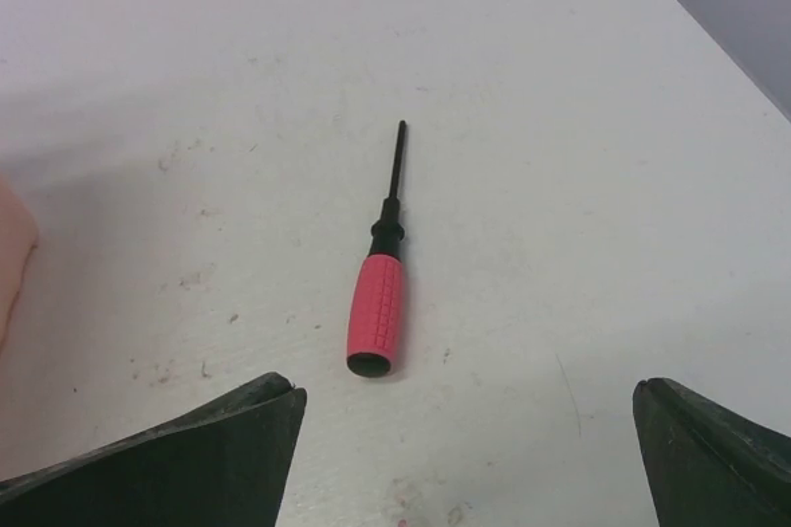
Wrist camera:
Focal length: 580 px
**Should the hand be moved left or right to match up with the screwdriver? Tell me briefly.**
I'd say left.

